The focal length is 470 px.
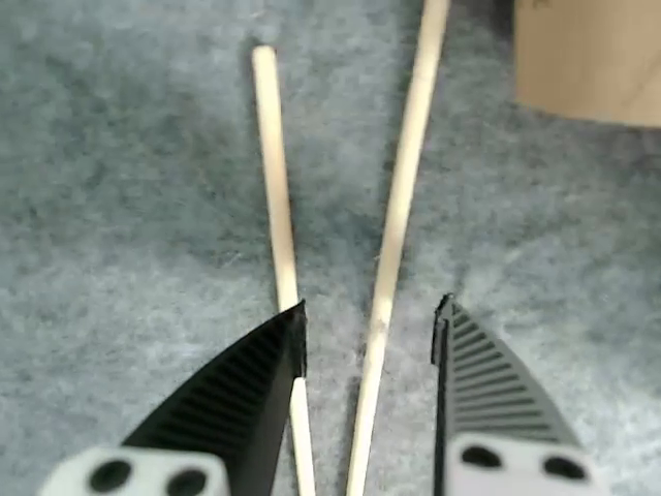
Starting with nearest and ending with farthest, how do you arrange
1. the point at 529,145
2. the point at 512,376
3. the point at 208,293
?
1. the point at 512,376
2. the point at 529,145
3. the point at 208,293

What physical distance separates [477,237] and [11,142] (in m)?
0.129

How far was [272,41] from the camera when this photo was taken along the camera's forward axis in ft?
0.374

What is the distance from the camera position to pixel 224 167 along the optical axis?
0.126 metres

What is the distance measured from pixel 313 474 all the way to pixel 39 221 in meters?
0.120

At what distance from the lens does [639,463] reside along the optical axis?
0.510ft

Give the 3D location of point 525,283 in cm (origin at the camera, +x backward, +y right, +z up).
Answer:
(-13.4, 5.6, -1.0)

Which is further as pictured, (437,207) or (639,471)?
(639,471)

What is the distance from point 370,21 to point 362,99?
0.70 inches

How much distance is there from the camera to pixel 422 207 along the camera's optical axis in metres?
0.127

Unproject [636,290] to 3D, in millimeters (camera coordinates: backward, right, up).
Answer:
(-133, 87, -12)

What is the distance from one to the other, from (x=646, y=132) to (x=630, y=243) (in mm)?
30

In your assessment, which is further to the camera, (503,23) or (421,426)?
(421,426)

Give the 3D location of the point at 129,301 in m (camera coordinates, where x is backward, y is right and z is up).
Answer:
(-0.142, -0.061, -0.016)

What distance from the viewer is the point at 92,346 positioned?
14.9cm

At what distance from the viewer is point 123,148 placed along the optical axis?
12.5 cm

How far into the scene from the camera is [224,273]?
137 millimetres

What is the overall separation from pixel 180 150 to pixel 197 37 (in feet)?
0.093

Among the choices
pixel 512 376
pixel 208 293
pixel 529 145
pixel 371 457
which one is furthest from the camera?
pixel 371 457

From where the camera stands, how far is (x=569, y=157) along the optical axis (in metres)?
0.121

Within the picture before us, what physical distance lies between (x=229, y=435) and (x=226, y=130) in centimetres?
7.5

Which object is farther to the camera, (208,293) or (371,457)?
(371,457)

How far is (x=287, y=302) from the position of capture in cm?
13.6
